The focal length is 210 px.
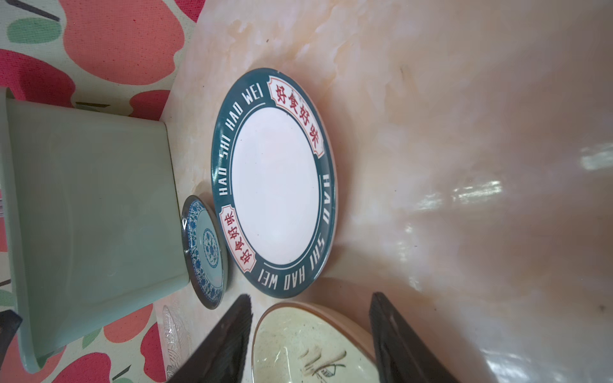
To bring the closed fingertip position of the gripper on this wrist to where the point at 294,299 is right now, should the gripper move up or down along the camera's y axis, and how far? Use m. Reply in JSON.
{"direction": "down", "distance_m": 0.050}

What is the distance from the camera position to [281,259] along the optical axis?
7.61 inches

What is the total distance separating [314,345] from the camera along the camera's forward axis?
0.17 m

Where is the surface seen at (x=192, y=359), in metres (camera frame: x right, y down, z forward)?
(-0.033, 0.047, 0.060)

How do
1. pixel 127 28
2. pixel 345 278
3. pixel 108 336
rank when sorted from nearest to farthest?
pixel 345 278, pixel 127 28, pixel 108 336

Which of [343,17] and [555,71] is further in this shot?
[343,17]

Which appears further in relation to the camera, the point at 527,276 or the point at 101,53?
the point at 101,53

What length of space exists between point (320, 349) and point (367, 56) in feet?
0.65

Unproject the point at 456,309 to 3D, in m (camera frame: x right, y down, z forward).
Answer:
(0.073, 0.059, 0.106)

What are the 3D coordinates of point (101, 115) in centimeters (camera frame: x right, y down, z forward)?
(-34.6, -10.4, 35.4)

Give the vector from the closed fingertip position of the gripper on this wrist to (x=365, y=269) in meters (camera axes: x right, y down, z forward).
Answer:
(0.038, 0.003, 0.047)

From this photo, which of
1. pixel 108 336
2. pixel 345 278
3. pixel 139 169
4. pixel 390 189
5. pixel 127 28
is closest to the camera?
pixel 390 189

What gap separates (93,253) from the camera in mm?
316

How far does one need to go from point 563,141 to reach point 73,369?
1059 mm

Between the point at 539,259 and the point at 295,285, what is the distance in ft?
0.46

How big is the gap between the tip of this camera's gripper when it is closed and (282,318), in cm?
9.5

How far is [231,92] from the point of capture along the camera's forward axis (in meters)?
0.20

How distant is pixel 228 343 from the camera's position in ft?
0.23

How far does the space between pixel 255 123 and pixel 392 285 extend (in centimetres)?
16.7

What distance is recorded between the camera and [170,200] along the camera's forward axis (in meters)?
0.41

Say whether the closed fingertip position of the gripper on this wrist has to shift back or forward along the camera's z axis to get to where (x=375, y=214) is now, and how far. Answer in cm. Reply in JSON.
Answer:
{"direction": "forward", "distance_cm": 3.8}

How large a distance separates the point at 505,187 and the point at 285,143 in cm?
13.8

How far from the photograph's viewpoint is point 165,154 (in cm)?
41.5

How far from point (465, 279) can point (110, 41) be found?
0.47 m

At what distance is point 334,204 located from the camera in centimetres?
12.8

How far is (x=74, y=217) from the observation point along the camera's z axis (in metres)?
0.31
